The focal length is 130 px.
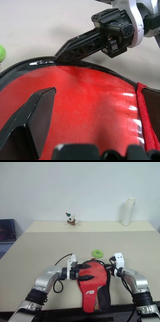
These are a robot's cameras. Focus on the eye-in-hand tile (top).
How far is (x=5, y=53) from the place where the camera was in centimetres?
21.5

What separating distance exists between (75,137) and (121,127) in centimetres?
5.3

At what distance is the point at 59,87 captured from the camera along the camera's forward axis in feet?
0.53

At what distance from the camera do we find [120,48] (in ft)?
0.59

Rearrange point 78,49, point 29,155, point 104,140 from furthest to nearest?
point 78,49 → point 104,140 → point 29,155

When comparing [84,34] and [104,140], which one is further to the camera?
[84,34]

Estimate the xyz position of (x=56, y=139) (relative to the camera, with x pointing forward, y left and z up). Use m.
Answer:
(0.124, 0.022, -0.056)

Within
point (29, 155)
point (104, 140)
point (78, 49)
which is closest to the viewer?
point (29, 155)

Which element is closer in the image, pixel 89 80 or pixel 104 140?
pixel 104 140

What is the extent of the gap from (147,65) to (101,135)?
21.4 centimetres

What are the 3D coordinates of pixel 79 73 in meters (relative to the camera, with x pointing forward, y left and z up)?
(0.187, 0.001, 0.009)

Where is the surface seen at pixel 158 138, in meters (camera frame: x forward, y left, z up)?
(0.076, -0.048, -0.036)

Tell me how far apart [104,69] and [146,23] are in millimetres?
83

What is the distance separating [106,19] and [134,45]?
51mm

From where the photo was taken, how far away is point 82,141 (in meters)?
0.13

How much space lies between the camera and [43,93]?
8.1 cm

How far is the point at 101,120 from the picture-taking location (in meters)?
0.14

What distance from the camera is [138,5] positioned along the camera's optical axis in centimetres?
16.3

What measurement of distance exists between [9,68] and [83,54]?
9.3cm

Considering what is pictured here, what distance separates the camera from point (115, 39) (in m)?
0.17

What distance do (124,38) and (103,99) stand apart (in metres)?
0.08

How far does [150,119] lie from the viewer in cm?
8.8

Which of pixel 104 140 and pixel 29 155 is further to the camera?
pixel 104 140
